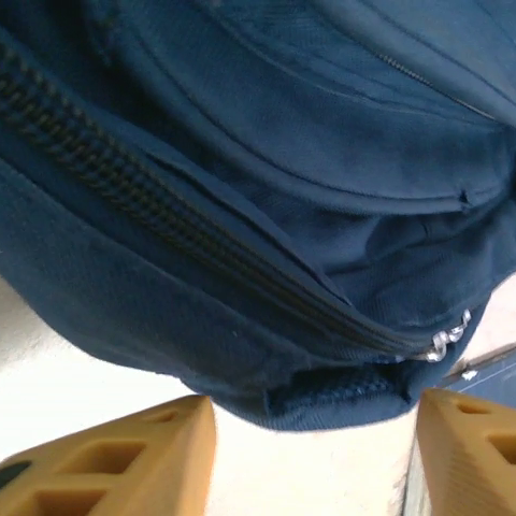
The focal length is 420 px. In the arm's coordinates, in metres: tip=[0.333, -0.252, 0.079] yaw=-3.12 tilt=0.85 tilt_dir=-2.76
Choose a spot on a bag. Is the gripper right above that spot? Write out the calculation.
Bag: pixel (218, 239)
Going straight down, the gripper lands at: (297, 400)
Offset right in the image ≈ -0.022 m
Offset up in the image ≈ 0.040 m
Image right, in the arm's axes = (cos(yaw), sin(yaw)) = (cos(-3.12), sin(-3.12)) = (-1.000, -0.022)
Image up, in the arm's axes = (-sin(yaw), cos(yaw)) = (0.022, -1.000)
Move = offset right · image right + offset up · image up = -0.022 · (-1.000, -0.022) + 0.040 · (0.022, -1.000) = (0.023, -0.040) m
Target = tip + move = (0.333, -0.252) + (0.023, -0.040) = (0.356, -0.292) m
Length of the move = √(0.023² + (-0.040)²) = 0.046 m
Lined up (within 0.02 m)? 0.046 ≥ 0.02, so no
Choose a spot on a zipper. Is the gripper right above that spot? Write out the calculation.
Zipper: pixel (5, 83)
Going straight down, the gripper lands at: (297, 400)
Offset right in the image ≈ -0.049 m
Offset up in the image ≈ 0.062 m
Image right, in the arm's axes = (cos(yaw), sin(yaw)) = (cos(-3.12), sin(-3.12)) = (-1.000, -0.022)
Image up, in the arm's axes = (-sin(yaw), cos(yaw)) = (0.022, -1.000)
Move = offset right · image right + offset up · image up = -0.049 · (-1.000, -0.022) + 0.062 · (0.022, -1.000) = (0.050, -0.061) m
Target = tip + move = (0.333, -0.252) + (0.050, -0.061) = (0.383, -0.313) m
Length of the move = √(0.050² + (-0.061)²) = 0.079 m
Lined up (within 0.02 m)? 0.079 ≥ 0.02, so no
